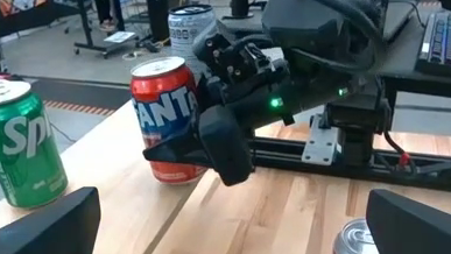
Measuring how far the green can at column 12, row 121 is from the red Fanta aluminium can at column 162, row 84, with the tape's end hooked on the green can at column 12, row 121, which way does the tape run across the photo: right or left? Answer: right
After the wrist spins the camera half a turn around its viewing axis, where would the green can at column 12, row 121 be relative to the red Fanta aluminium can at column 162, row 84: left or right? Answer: right
